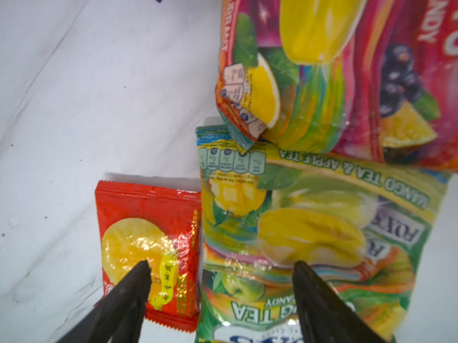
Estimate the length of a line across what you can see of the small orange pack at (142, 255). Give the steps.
Real span ≈ 7.1 cm
Opposite edges: (101, 255), (198, 257)
Span in the image = √((198 - 101)² + (257 - 255)²) = 97 px
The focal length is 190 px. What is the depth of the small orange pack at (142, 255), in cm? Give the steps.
Distance = focal length × real span / span in the image = 190 × 7.1 / 97 = 13.9 cm
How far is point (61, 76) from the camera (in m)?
0.144
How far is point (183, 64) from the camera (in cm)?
12.6
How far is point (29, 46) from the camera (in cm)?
14.5
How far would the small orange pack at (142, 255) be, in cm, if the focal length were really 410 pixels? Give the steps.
Distance = focal length × real span / span in the image = 410 × 7.1 / 97 = 30.0 cm
